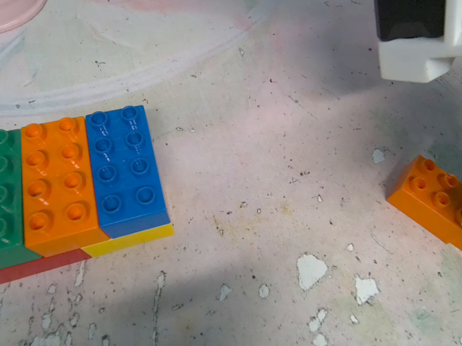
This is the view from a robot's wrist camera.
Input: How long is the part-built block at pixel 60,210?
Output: 6.4 cm
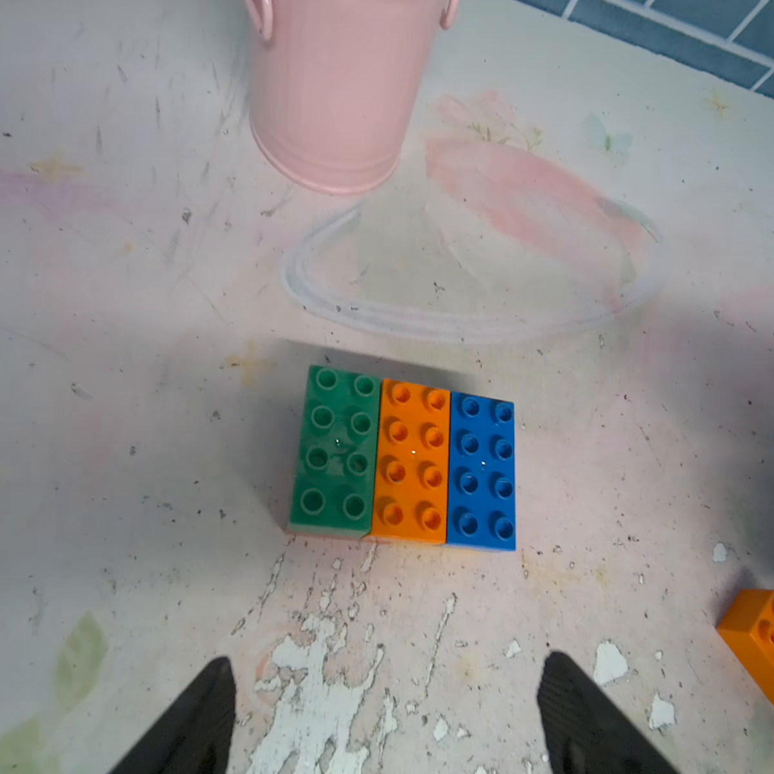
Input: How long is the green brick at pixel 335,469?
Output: 6.5 cm
